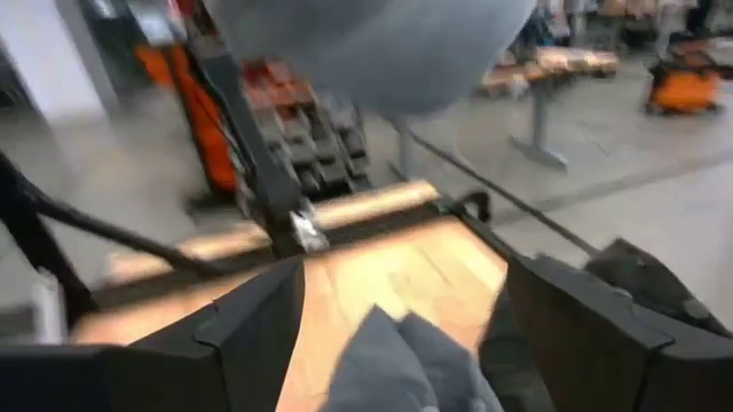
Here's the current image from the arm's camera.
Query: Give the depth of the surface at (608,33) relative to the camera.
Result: Its depth is about 517.3 cm.
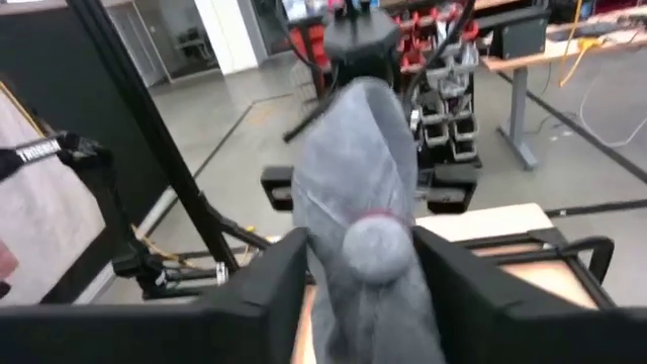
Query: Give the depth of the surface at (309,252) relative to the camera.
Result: Its depth is about 10.6 cm.
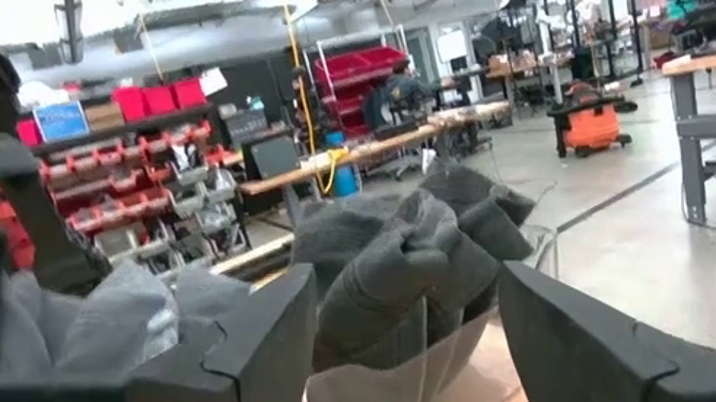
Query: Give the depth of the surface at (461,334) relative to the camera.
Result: Its depth is about 33.1 cm.
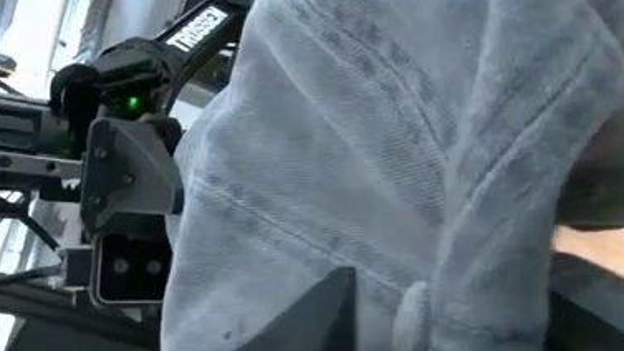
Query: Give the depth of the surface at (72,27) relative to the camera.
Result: Its depth is about 516.7 cm.
